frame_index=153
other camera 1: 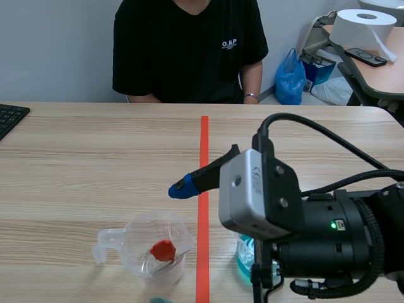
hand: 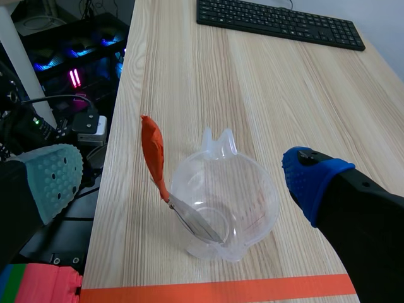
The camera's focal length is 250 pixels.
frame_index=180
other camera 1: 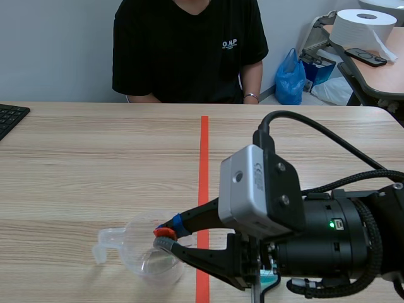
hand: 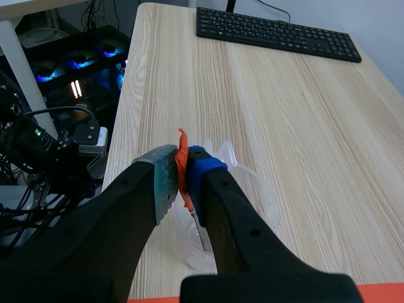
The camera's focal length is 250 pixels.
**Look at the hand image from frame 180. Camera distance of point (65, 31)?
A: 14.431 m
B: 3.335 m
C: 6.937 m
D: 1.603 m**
D

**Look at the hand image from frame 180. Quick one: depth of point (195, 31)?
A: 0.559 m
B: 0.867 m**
A

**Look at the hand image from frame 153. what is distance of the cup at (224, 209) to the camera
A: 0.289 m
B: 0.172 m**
A

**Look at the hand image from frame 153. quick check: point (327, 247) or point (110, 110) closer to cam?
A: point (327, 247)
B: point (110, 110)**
A

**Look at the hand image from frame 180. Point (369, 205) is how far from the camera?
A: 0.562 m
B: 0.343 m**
B

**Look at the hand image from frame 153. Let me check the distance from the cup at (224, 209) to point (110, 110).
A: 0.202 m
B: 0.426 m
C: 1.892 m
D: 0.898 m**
D

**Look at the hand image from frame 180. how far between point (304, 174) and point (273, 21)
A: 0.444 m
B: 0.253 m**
A

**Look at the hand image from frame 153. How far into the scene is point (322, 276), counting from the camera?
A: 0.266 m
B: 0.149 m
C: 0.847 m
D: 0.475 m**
A

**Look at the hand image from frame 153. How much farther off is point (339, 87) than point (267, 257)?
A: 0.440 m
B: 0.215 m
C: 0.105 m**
B

